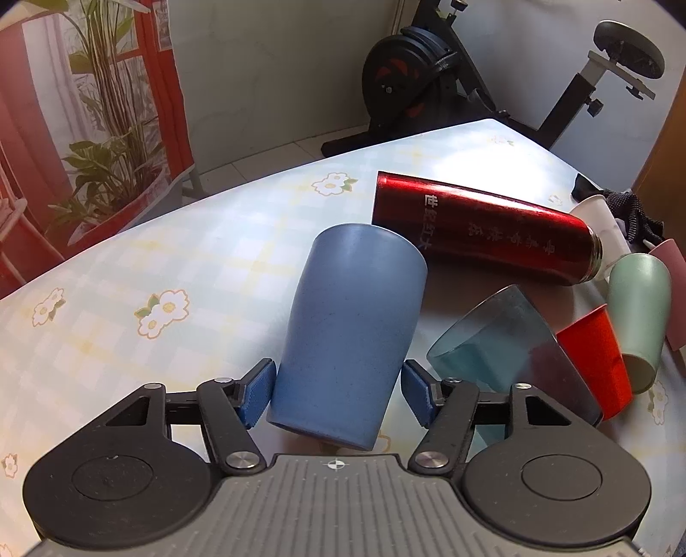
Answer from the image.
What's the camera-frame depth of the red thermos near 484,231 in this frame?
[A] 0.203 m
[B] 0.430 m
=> [A] 0.203 m
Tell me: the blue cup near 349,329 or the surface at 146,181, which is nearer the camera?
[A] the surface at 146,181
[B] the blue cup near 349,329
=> [B] the blue cup near 349,329
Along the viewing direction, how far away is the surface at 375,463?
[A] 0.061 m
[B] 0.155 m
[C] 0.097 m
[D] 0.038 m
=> [A] 0.061 m
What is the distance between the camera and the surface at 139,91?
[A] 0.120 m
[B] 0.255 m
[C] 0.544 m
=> [C] 0.544 m
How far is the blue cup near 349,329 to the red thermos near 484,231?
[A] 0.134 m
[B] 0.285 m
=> [A] 0.134 m
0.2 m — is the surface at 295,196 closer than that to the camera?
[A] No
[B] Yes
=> [A] No
